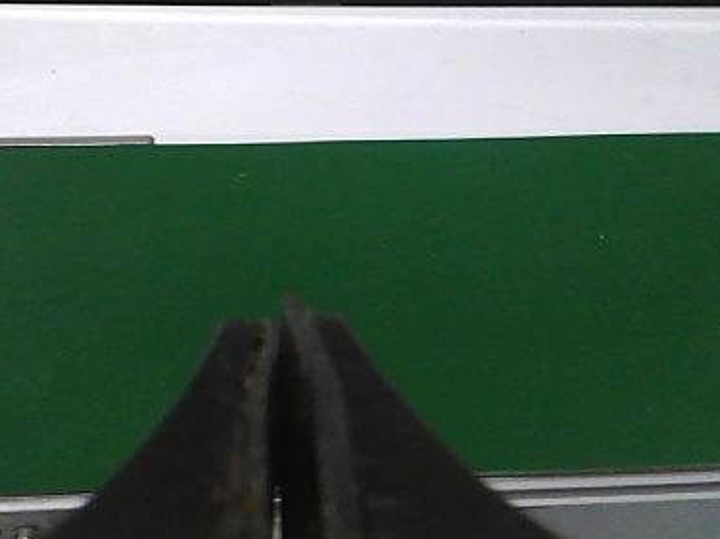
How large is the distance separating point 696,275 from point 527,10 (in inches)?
10.38

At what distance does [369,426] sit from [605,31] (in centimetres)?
52.5

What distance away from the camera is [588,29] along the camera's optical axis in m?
0.570

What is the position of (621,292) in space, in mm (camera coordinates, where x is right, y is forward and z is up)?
(95, 360, -8)

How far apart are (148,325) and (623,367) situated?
16.5 cm

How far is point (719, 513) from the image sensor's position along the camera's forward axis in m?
0.343

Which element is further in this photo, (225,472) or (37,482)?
(37,482)

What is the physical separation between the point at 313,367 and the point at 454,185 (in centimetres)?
28.9

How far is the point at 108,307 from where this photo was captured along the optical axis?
1.093ft

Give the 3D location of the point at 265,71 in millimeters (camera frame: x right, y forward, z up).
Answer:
(-53, 521, 111)

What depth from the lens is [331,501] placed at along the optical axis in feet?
0.276

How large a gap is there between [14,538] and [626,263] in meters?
0.235

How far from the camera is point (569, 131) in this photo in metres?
0.513

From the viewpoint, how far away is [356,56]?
53.6 centimetres

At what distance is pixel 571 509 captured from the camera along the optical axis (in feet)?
1.083

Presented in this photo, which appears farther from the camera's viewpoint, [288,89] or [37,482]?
[288,89]

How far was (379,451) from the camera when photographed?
0.283 feet

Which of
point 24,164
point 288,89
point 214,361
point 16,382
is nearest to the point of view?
point 214,361

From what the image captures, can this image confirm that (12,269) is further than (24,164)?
No

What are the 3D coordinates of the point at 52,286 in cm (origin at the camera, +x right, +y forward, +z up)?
(-11.1, 33.6, -0.7)

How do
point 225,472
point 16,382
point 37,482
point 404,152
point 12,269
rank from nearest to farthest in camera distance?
point 225,472, point 37,482, point 16,382, point 12,269, point 404,152

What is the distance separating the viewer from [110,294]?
1.105 ft

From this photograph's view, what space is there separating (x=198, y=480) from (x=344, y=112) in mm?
441
